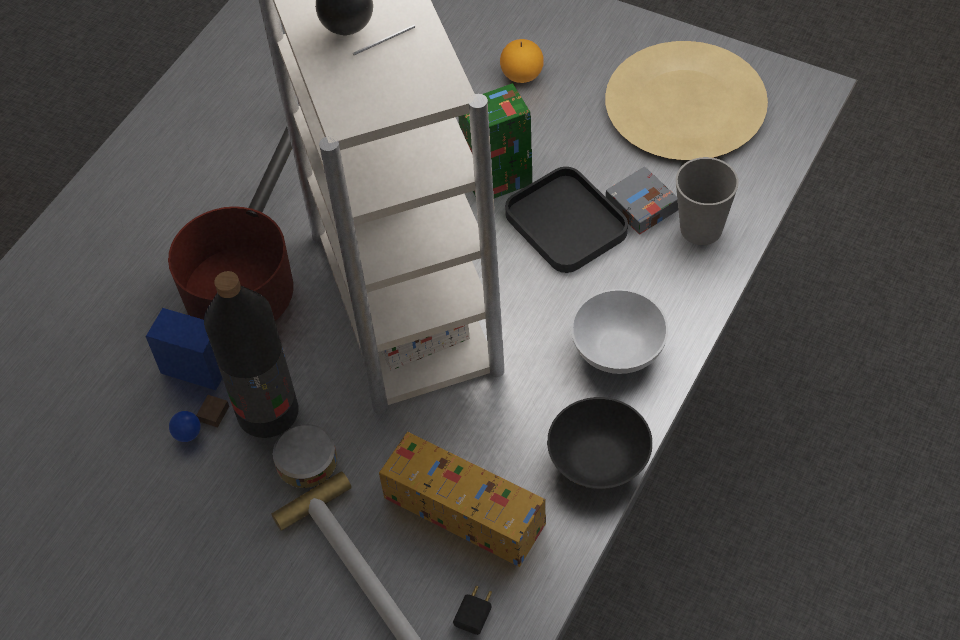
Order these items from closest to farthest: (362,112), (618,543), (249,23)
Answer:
1. (362,112)
2. (249,23)
3. (618,543)

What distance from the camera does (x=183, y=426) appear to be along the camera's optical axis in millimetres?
2064

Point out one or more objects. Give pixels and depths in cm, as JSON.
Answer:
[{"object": "can", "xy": [305, 456], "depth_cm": 203.3}, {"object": "plate", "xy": [686, 100], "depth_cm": 241.0}]

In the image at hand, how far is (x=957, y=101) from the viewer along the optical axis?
3489mm

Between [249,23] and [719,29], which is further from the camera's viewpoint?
[719,29]

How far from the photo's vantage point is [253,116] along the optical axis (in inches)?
96.11

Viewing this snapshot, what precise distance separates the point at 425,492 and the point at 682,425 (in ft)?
3.874

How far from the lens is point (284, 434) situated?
6.740 feet

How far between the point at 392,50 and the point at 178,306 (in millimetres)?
674

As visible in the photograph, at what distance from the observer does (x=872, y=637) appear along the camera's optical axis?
2755 mm

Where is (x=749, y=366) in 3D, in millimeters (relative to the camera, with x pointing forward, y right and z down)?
(3102, 557, 96)

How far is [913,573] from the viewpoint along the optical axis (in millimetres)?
2823

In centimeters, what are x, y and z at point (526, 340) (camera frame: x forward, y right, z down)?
(216.6, 6.7, 3.0)

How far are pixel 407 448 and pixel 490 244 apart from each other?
30.7 centimetres

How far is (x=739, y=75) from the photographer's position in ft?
7.957

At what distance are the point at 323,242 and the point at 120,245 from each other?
317 millimetres

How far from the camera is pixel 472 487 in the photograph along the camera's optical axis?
76.83 inches

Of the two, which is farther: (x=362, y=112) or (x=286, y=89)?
(x=286, y=89)
